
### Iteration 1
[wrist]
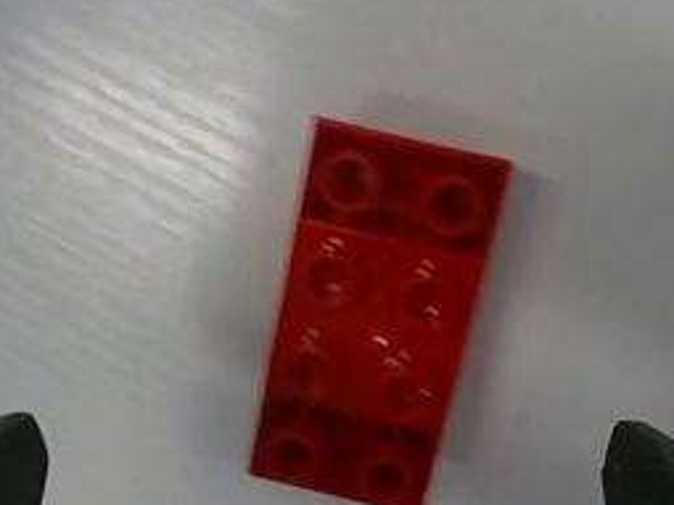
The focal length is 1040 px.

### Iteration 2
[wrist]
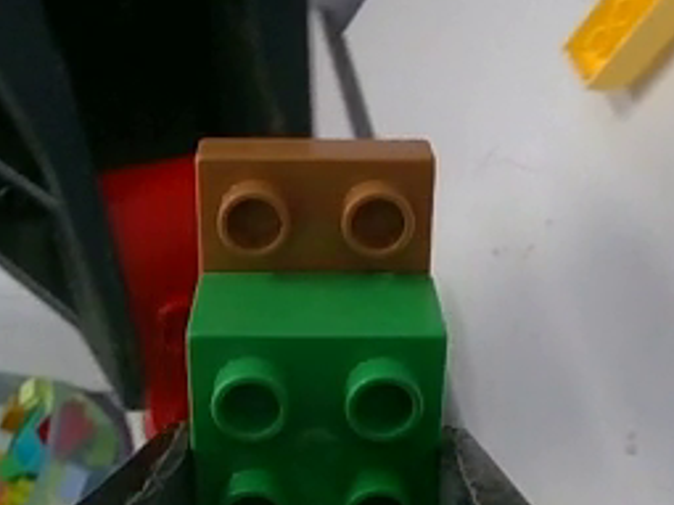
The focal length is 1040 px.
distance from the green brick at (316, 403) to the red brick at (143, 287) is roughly 5.9 cm

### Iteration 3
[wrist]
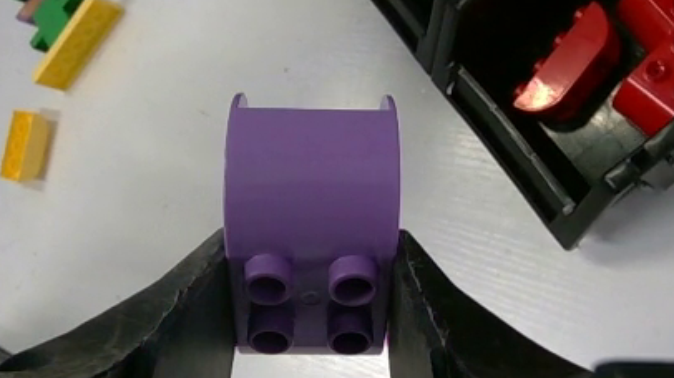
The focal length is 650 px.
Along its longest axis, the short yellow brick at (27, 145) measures 6.1 cm.
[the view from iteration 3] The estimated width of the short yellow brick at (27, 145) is 3.9 cm.
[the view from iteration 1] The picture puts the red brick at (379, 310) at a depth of 17.0 cm.
